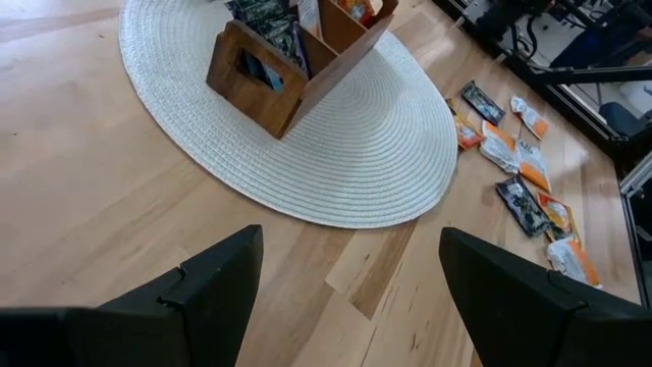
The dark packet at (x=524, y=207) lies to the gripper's right.
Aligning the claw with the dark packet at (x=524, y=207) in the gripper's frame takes 9 inches to the right and 4 inches down.
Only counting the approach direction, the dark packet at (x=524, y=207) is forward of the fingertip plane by 11 inches.
